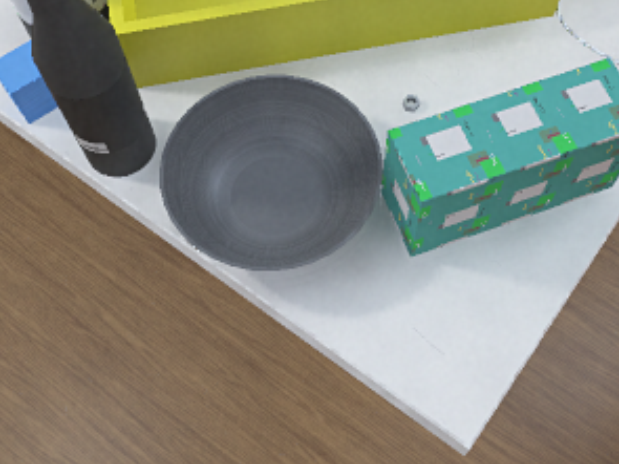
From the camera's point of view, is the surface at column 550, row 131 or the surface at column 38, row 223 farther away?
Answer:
the surface at column 38, row 223
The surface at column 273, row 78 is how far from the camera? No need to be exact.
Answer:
65 cm
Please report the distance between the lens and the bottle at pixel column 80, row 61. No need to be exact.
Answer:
54 cm
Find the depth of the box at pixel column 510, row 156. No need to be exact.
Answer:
56 cm
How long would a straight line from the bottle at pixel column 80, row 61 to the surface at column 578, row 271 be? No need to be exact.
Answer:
39 cm
